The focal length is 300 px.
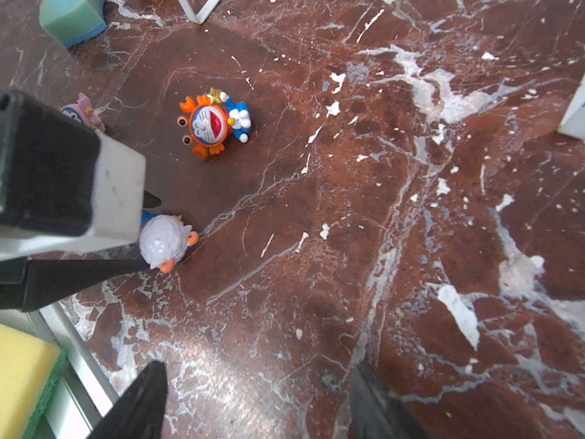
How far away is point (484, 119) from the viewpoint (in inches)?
7.38

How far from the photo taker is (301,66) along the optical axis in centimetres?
22.8

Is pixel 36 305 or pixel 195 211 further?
pixel 195 211

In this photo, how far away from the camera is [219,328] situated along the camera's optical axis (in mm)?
179

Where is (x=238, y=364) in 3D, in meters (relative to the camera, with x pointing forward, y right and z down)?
(0.171, -0.031, 0.075)

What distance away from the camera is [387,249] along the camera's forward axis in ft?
0.57

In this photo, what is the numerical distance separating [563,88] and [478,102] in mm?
40

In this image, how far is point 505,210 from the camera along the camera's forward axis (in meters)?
0.17

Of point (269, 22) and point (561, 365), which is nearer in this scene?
point (561, 365)

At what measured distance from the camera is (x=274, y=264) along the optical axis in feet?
0.61

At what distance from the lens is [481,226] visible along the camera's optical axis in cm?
17.0

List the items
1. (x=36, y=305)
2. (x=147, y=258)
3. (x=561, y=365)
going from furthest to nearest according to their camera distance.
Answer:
(x=147, y=258), (x=561, y=365), (x=36, y=305)

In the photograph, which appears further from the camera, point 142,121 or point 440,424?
point 142,121

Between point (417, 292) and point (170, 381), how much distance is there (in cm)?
14.4

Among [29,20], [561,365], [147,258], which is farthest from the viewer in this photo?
[29,20]

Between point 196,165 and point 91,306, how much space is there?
118mm

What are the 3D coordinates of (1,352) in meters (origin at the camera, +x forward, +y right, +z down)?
(0.176, -0.186, 0.080)

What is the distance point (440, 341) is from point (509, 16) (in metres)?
0.19

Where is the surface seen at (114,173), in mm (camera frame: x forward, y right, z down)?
(87, -55, -13)

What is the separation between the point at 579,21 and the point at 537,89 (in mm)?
50

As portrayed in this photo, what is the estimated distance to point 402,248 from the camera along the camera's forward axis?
0.571ft

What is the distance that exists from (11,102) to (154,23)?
274 mm

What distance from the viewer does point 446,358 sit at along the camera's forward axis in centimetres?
15.5
